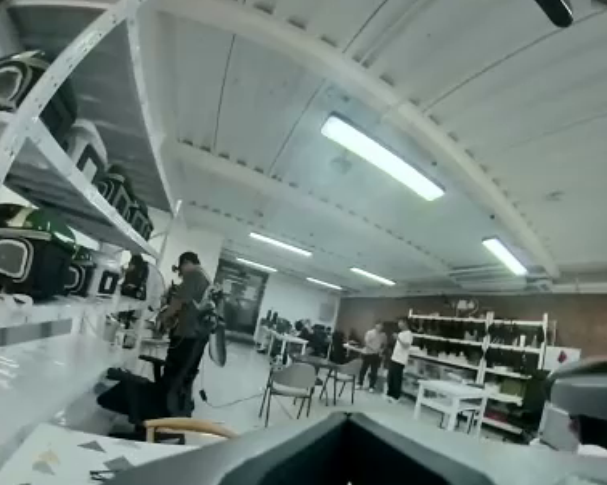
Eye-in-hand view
Find the depth of pixel <434, 278>.
=> 4.55 meters
What's the depth to pixel <277, 418>?
=> 2.25 meters
Depth comparison between pixel <519, 315> and pixel <296, 312>: which is farther?
=> pixel <296, 312>
For pixel <211, 383> and pixel <142, 434>, which is farther from the camera?
=> pixel <211, 383>
In three-dimensional space, how far apart are pixel <142, 434> and pixel <211, 383>?
=> 1.87 meters
What distance separates pixel <434, 278> from pixel <342, 198>?
=> 2.85 meters
Where along the depth axis is pixel <342, 198>, counting from the camera?
=> 3.26 meters
